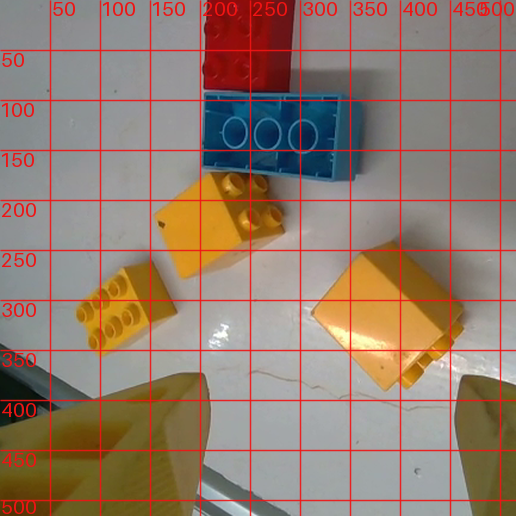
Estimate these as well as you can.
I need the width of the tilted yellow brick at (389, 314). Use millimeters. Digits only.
42
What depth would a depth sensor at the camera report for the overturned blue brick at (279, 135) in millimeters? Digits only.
184
